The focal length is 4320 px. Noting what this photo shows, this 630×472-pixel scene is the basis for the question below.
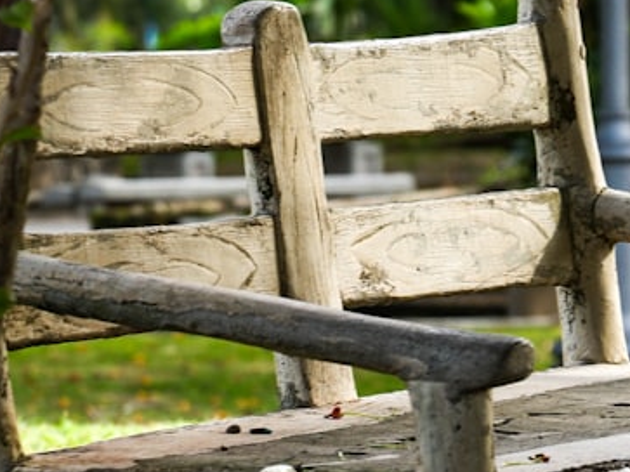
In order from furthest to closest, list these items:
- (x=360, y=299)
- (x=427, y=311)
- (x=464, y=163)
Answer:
(x=464, y=163) → (x=427, y=311) → (x=360, y=299)

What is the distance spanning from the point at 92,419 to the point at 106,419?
56 millimetres

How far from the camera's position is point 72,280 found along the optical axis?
5.59 m

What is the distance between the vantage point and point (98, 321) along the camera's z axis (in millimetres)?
6091

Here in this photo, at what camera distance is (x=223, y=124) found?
6.48 m

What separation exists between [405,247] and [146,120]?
2.51 feet

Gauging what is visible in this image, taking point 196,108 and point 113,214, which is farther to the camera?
point 113,214

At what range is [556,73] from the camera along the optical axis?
7.28m

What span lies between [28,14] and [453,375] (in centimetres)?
106

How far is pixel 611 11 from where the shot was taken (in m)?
17.1

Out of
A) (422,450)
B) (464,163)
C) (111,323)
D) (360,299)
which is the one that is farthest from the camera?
(464,163)

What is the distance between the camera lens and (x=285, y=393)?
6.75m

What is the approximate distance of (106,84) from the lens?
20.2 ft

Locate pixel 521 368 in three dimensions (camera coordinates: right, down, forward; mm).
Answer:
(222, 143, 4651)

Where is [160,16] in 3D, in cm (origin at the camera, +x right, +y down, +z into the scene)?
(-274, -389, 7649)

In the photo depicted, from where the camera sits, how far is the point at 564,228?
7288mm

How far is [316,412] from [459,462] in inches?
69.0

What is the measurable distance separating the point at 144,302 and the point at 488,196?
70.4 inches

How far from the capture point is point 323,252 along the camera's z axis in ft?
21.7

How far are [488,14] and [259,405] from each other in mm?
11477

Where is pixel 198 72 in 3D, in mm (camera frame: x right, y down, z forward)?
(-173, -244, 6426)

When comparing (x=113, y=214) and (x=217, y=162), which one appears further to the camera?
(x=217, y=162)

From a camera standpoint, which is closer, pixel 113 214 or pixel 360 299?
pixel 360 299
